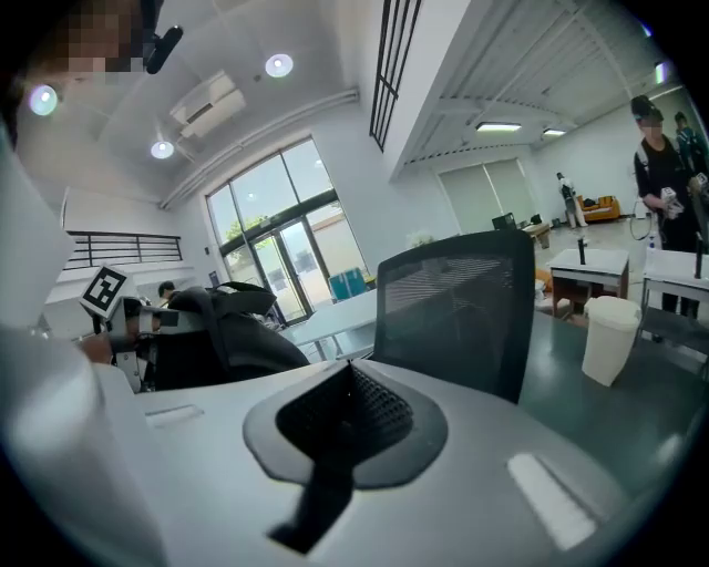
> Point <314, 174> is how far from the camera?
364.4 centimeters
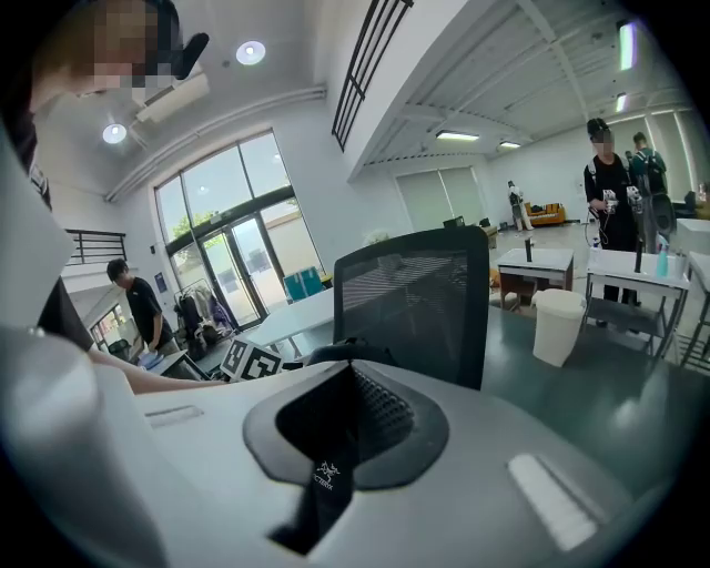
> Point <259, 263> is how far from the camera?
350.8 centimeters
